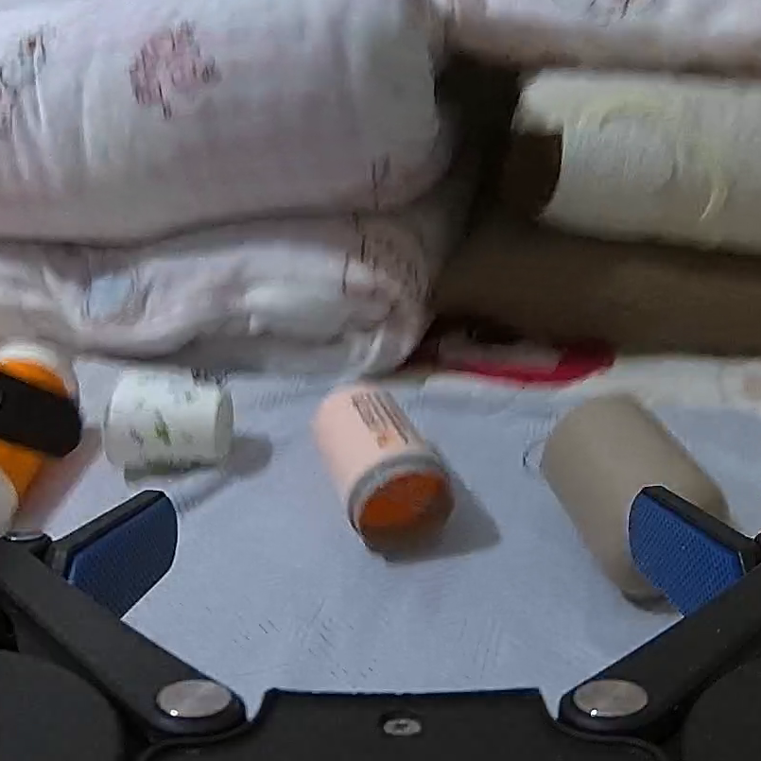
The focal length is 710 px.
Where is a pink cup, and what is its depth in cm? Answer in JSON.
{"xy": [388, 461], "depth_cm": 38.2}
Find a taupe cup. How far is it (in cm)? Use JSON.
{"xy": [619, 466], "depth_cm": 36.1}
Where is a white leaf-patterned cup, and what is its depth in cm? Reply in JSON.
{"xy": [170, 423], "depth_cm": 45.6}
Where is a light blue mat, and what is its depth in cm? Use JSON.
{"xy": [317, 589], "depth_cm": 37.6}
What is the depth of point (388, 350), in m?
0.577
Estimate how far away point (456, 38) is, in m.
0.588
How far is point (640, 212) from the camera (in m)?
0.571
